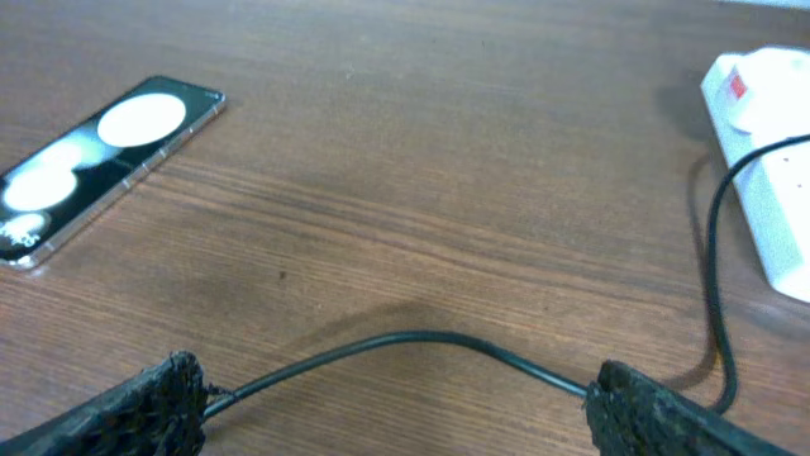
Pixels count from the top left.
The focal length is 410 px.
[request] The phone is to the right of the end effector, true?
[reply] no
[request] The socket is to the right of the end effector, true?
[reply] yes
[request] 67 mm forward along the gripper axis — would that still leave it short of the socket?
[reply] yes
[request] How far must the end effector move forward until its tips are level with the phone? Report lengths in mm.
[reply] ~169 mm
